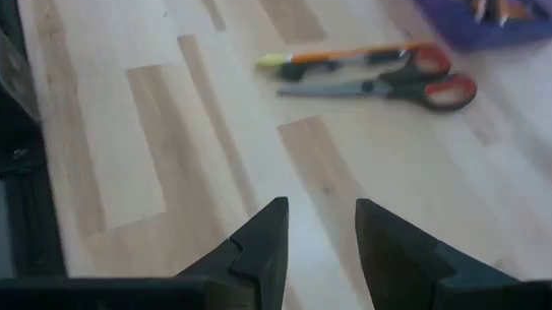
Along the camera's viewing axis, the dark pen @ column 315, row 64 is 28.0 centimetres out.
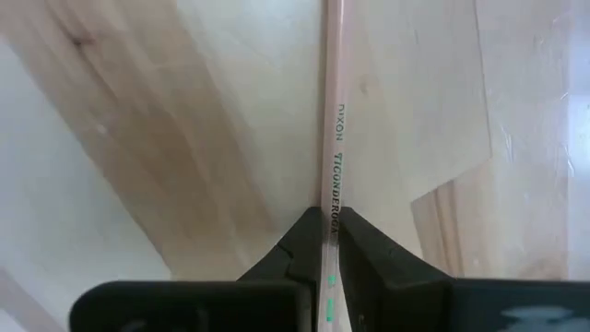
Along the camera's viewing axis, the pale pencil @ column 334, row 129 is 8.7 centimetres out.
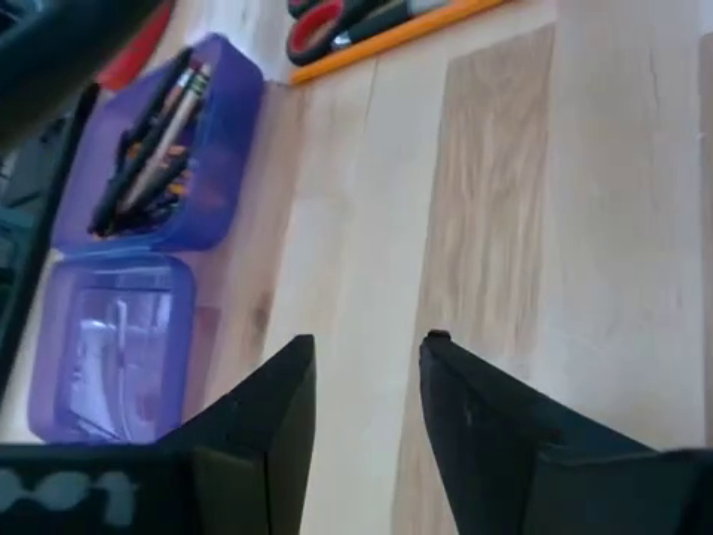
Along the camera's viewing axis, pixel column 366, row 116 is 24.6 centimetres out.
